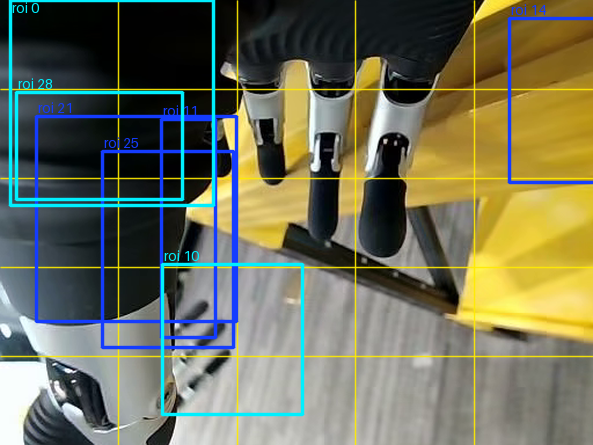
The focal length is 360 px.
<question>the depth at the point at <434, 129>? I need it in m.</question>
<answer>I'd estimate 0.120m.</answer>
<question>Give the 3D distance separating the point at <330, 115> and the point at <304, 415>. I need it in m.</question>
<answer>Approximately 0.898m.</answer>
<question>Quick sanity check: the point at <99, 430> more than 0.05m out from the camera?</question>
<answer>yes</answer>
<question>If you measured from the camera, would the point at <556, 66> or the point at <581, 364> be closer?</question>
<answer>Should be the point at <556, 66>.</answer>
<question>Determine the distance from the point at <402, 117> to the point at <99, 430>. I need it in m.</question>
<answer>Roughly 0.114m.</answer>
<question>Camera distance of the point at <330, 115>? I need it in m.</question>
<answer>Depth: 0.129m.</answer>
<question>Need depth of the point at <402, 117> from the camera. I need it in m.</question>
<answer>About 0.108m.</answer>
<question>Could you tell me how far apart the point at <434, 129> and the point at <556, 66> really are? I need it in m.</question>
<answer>approx 0.036m</answer>
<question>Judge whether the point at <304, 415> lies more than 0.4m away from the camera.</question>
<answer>yes</answer>
